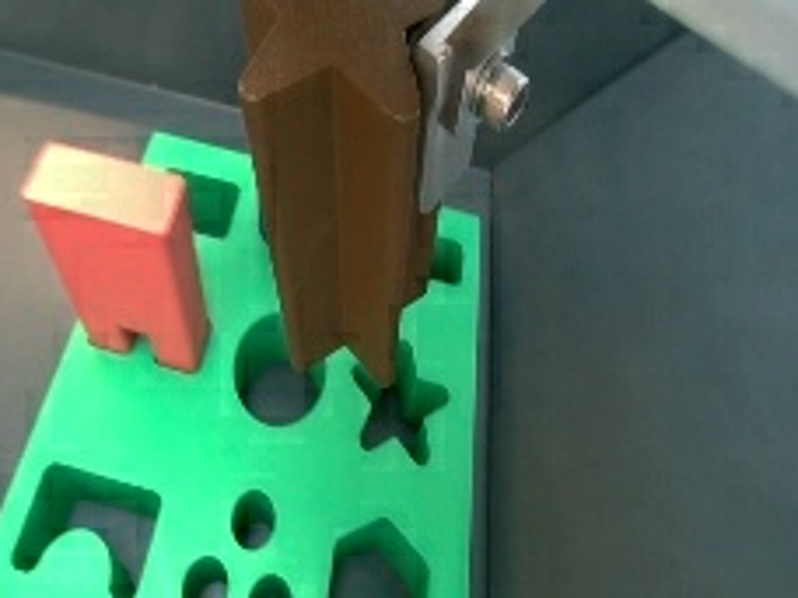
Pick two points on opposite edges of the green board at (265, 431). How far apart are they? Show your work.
Real size ≈ 22.8 cm
Edges: (57, 376), (470, 486)
Size in the image = √((470 − 57)² + (486 − 376)²) = 427 px
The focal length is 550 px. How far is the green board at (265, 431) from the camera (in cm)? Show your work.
Depth = focal length × real size ÷ size in the image = 550 × 22.8 ÷ 427 = 29.4 cm
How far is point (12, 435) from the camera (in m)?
0.328
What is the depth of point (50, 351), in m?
0.354
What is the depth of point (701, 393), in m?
0.273
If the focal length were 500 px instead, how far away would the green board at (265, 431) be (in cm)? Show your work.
Depth = focal length × real size ÷ size in the image = 500 × 22.8 ÷ 427 = 26.7 cm
